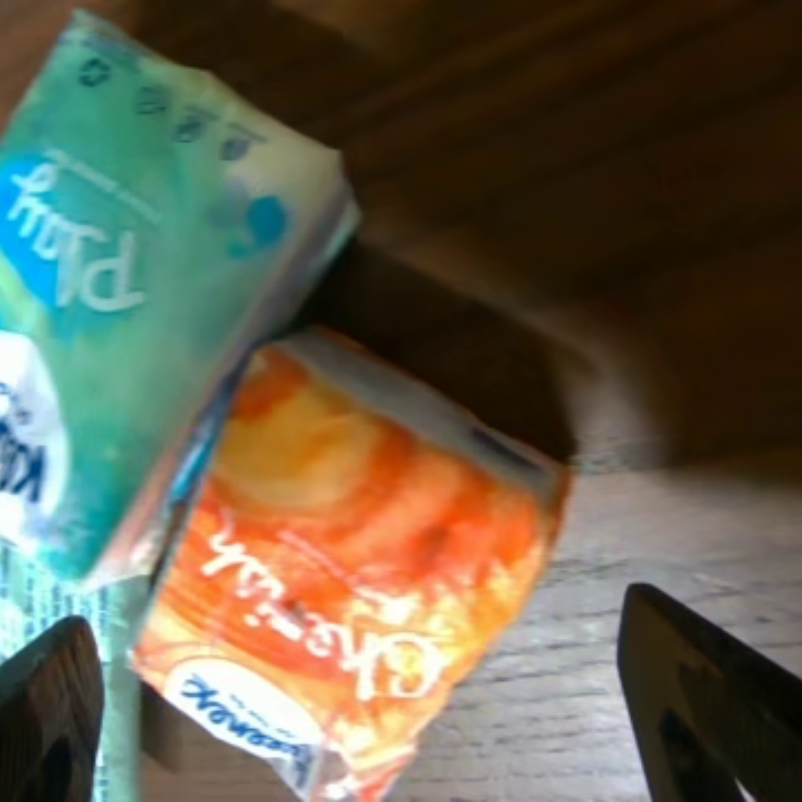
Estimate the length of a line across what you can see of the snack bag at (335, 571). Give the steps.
Actual size ≈ 6.8 cm
Endpoints: (234, 744), (437, 398)
Apparent size = sqrt((437 - 234)^2 + (744 - 398)^2) = 401 px
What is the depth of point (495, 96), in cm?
11.0
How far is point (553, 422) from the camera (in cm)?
11.9
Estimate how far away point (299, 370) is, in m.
0.109
